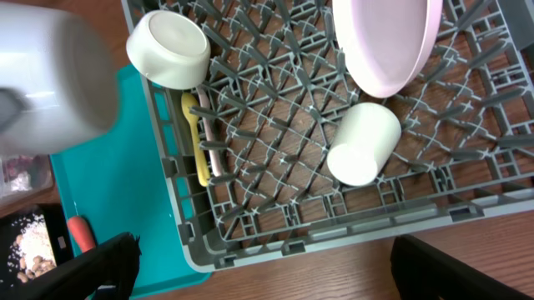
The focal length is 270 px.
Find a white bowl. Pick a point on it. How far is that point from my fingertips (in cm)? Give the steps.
Where the fingertips would meet: pixel (264, 247), depth ≈ 9.5 cm
White bowl: pixel (168, 44), depth ≈ 35.5 cm
Forward = object depth − fingertip depth = 35.5 − 9.5 = 26.0 cm
Right of the fingertips ≈ -12.7 cm
Down from the fingertips ≈ -17.2 cm
Distance = √(forward² + right² + down²) = √(26.0² + (-12.7)² + (-17.2)²) = 33.7 cm
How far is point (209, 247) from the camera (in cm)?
39.9
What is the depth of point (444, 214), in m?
0.290
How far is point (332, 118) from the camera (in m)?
0.397
